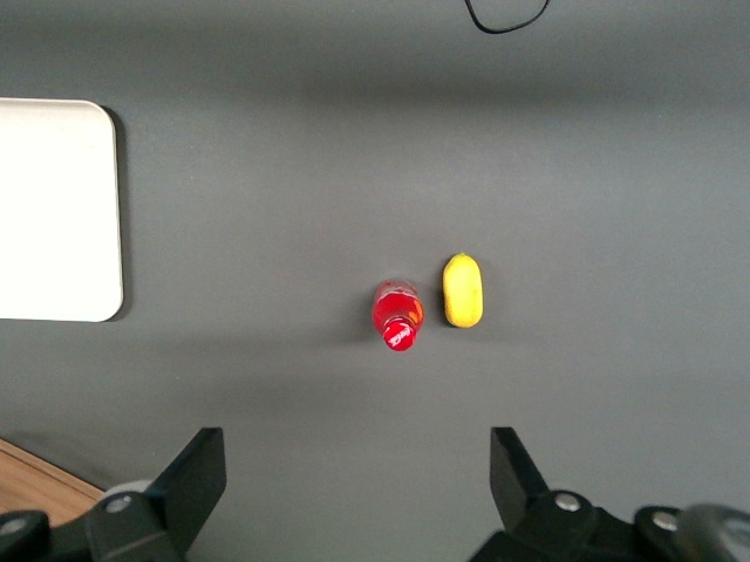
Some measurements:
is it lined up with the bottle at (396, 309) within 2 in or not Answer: Yep
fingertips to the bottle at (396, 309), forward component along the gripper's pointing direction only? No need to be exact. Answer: 27 cm
